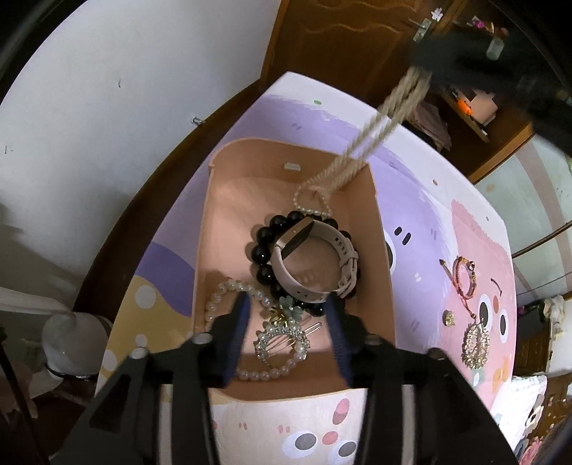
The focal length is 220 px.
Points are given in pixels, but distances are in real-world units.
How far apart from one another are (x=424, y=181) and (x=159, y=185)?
3.210 ft

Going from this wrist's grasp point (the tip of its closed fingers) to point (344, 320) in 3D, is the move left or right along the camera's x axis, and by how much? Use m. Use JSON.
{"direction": "right", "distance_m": 0.026}

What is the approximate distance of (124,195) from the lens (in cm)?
67.3

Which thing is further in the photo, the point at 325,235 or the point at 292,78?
the point at 292,78

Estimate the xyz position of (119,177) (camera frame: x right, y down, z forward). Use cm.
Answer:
(-58.8, -23.2, 60.0)

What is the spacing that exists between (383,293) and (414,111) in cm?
117.6

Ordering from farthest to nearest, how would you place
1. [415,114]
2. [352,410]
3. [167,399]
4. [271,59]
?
[271,59], [415,114], [352,410], [167,399]

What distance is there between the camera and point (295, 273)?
0.171m

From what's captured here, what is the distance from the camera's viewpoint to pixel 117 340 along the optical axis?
0.118 metres

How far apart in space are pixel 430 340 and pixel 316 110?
32.9cm

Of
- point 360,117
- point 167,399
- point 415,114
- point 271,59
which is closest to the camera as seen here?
point 167,399

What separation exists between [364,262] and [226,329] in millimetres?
125

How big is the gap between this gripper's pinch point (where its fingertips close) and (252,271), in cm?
4.4

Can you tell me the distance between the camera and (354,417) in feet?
0.456

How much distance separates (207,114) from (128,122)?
55.5cm

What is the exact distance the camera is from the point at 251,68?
105.5cm

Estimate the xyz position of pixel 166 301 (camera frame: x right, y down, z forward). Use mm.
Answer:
(-86, 43, 141)

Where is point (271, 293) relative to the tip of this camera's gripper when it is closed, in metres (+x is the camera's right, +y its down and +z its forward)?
(-0.009, 0.002, 0.025)

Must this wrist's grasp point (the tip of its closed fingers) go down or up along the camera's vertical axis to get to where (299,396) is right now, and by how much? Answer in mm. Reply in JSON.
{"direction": "down", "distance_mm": 50}

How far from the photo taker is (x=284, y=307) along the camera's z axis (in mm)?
144

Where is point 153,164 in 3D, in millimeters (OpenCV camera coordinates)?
(-554, -333, 777)

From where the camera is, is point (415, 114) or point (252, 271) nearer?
point (252, 271)

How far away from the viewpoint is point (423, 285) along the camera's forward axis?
0.681 ft

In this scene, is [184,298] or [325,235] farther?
[325,235]

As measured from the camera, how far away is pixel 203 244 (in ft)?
0.430

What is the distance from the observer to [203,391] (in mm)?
51

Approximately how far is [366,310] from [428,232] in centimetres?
16.1
